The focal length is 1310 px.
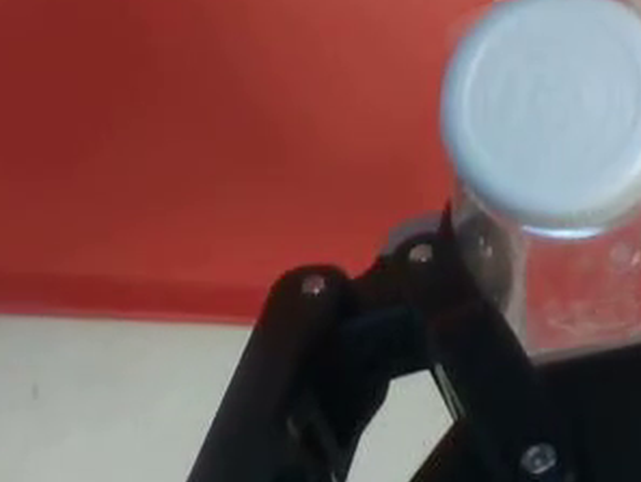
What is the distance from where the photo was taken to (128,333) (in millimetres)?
447

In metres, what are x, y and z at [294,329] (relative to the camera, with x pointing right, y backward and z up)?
(-0.004, -0.185, -0.012)

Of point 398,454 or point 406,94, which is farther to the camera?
point 398,454

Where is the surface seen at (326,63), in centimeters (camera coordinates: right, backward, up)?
(0.2, -43.1, 5.7)

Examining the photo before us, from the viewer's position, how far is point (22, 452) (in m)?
0.45

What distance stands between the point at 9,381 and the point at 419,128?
0.526 feet

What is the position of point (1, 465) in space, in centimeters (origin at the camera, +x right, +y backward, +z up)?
(-10.8, -45.1, -7.6)

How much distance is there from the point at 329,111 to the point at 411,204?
0.05 m

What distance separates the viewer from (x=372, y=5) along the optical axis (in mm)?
428

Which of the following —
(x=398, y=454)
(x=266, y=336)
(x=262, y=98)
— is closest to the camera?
(x=266, y=336)

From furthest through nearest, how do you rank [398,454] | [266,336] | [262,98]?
[398,454] > [262,98] > [266,336]

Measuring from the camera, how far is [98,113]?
41.4 cm

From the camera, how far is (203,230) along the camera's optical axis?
1.448 feet

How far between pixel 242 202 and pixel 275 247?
0.069 ft

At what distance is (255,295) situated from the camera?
0.46 m

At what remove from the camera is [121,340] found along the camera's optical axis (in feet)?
1.47

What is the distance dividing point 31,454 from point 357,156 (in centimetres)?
15.0

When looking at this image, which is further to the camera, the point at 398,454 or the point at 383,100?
the point at 398,454

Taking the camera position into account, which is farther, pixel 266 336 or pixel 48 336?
pixel 48 336

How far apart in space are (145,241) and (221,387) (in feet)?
0.21

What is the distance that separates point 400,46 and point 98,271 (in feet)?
0.40

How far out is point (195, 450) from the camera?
18.65 inches

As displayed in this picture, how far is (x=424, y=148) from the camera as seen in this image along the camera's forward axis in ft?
1.50
